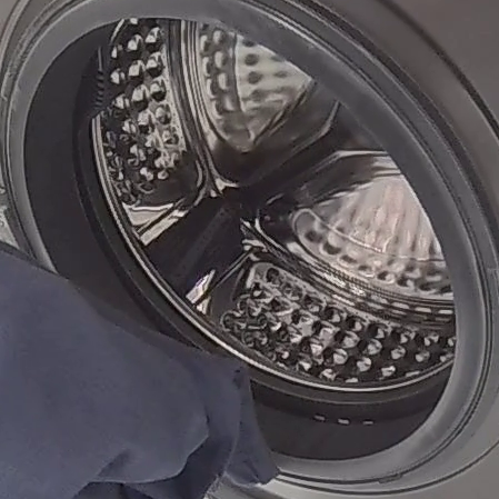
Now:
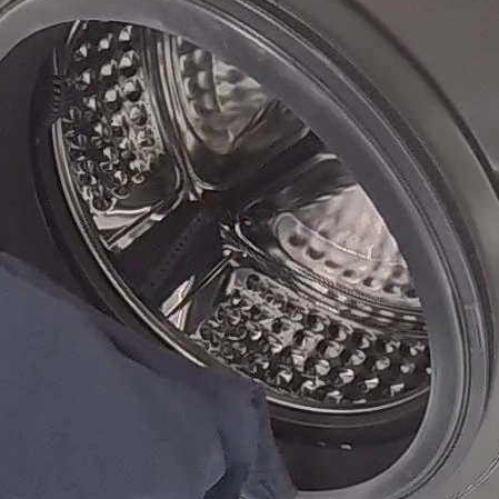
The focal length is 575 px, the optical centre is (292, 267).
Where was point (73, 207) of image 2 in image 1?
[110, 200]
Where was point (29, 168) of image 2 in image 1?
[71, 160]
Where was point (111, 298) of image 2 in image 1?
[145, 287]
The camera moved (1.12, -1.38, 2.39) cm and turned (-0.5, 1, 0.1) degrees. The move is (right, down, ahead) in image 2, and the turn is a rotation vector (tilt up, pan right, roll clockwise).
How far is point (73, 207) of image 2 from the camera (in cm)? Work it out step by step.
Same point in image 1: (110, 200)
Lens distortion: too large to triangulate
Estimated depth ≈ 41.3 cm
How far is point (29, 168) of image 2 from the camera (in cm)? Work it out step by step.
Same point in image 1: (71, 160)
Lens distortion: too large to triangulate
Estimated depth ≈ 35.8 cm
